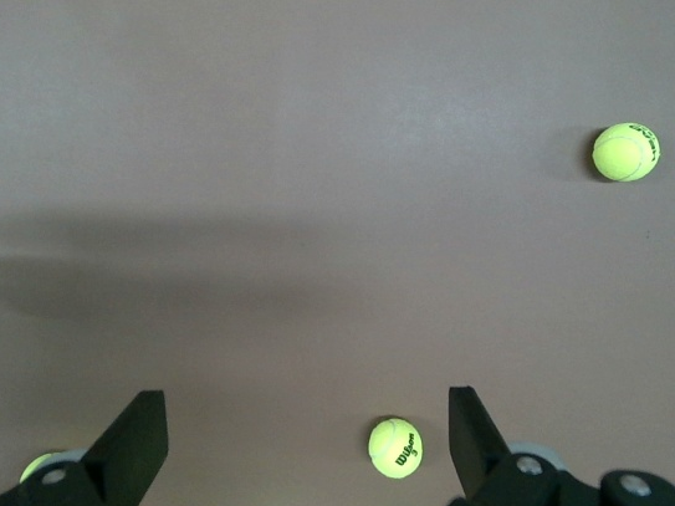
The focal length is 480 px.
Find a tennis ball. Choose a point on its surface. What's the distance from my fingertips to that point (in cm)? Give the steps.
Where the fingertips would meet: pixel (308, 396), depth ≈ 16.4 cm
Tennis ball: pixel (628, 147), depth ≈ 52.8 cm
Forward = object depth - fingertip depth = 52.8 - 16.4 = 36.4 cm
Right of the fingertips ≈ 33.0 cm
Down from the fingertips ≈ -14.1 cm
Distance = √(forward² + right² + down²) = √(36.4² + 33.0² + (-14.1)²) = 51.1 cm
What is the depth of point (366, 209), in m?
0.606
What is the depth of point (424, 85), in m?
0.584
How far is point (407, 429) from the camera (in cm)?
60.3
